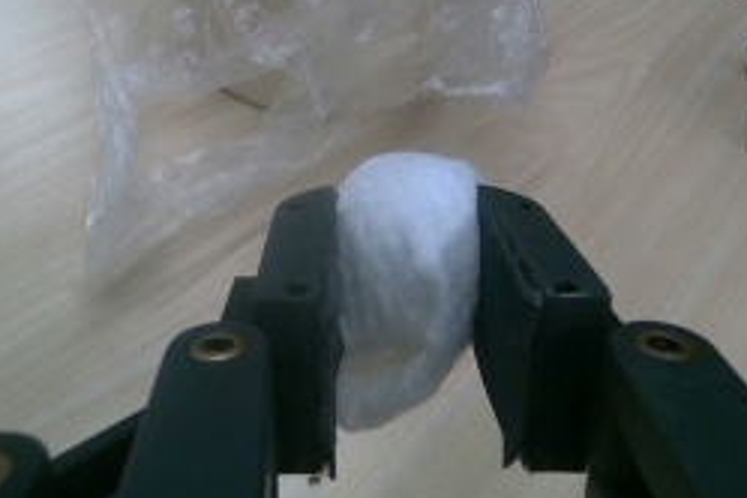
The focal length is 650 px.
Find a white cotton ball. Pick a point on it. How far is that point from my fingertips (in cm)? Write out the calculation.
Where the fingertips would meet: pixel (397, 244), depth ≈ 11.4 cm
White cotton ball: pixel (406, 193), depth ≈ 9.7 cm
Ahead = object depth − fingertip depth = 9.7 − 11.4 = -1.7 cm
Right of the fingertips ≈ 0.0 cm
Down from the fingertips ≈ -0.9 cm
Straight-line distance = √(ahead² + right² + down²) = √((-1.7)² + 0.0² + (-0.9)²) = 1.9 cm
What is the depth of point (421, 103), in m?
0.325
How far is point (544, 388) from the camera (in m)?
0.078
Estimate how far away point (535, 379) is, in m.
0.077
